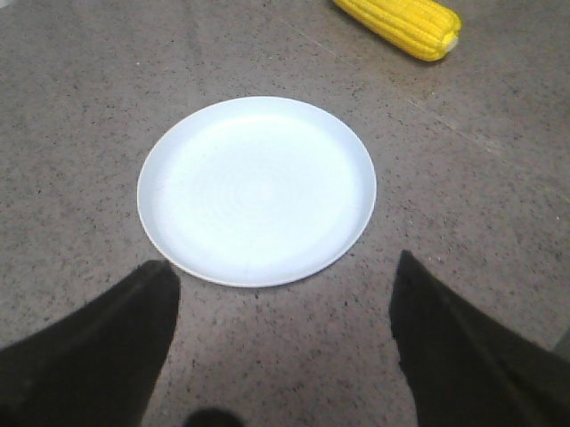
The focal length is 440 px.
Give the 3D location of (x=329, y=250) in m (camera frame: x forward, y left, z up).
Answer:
(0.315, -0.032, -0.041)

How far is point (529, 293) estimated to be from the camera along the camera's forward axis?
0.994ft

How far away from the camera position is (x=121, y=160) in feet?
1.243

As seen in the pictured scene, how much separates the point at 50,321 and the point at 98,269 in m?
0.044

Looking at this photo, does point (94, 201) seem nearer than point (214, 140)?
Yes

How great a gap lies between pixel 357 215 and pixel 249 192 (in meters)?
0.088

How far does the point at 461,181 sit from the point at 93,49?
0.394m

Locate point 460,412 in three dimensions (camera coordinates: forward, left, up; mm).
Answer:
(81, -32, -40)

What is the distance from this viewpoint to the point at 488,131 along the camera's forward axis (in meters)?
0.389

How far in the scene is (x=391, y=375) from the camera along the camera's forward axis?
10.78 inches

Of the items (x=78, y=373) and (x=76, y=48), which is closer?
(x=78, y=373)

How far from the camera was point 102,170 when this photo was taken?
1.225 feet

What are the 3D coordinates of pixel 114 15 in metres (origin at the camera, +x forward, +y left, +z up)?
(0.505, 0.197, 0.205)

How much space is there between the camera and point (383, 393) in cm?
26.8

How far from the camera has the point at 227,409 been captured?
0.868 ft

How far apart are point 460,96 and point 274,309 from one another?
27.0cm

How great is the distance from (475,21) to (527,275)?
0.302m

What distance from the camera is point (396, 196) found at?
0.352 meters

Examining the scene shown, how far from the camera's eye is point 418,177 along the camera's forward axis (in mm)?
362

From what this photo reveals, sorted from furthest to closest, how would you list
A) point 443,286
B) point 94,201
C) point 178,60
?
1. point 178,60
2. point 94,201
3. point 443,286

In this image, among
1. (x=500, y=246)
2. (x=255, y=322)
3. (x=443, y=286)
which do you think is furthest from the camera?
(x=500, y=246)

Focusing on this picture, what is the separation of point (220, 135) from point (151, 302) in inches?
11.85

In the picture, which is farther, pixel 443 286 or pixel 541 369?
pixel 443 286
